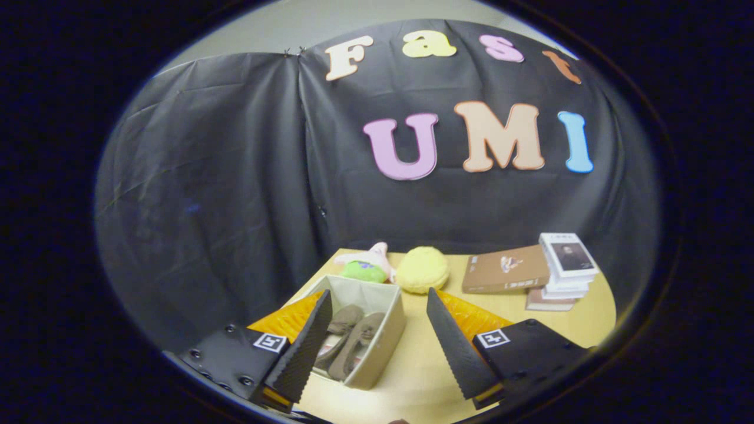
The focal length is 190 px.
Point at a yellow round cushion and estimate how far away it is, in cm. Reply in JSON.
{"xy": [422, 272], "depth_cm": 51.4}
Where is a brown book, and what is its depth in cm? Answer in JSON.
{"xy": [506, 270], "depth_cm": 47.1}
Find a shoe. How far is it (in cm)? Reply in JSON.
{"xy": [365, 330], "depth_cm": 35.8}
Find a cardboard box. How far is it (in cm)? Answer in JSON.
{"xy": [375, 296], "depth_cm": 40.9}
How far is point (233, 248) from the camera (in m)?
0.61
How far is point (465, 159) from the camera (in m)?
0.66
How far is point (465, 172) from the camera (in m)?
0.68
